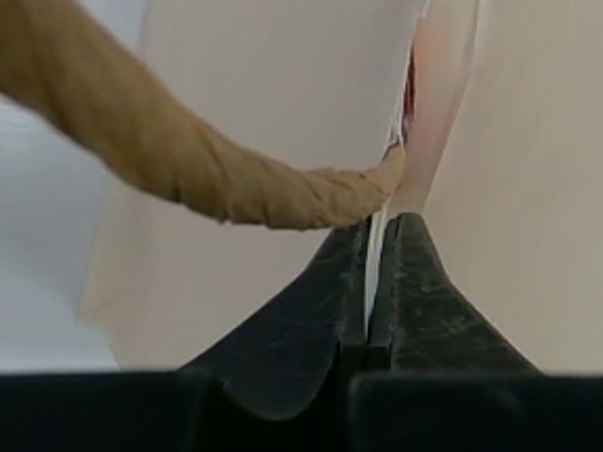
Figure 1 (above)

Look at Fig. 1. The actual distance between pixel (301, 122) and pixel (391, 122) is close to 2.7 cm.
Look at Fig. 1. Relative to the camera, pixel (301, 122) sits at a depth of 14.2 cm.
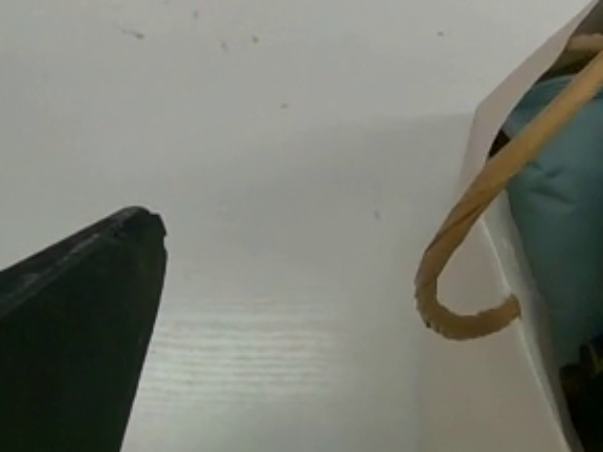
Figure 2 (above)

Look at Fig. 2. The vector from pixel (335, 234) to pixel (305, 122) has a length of 7.1 cm.
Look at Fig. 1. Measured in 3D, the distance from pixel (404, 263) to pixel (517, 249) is 14.3 cm.
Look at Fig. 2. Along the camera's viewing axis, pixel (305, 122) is 50.3 cm out.
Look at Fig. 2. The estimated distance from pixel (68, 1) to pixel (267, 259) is 19.9 cm.
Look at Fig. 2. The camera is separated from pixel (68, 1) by 50.9 cm.
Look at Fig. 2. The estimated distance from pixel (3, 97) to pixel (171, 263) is 13.9 cm.
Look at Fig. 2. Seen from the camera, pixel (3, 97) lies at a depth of 49.7 cm.
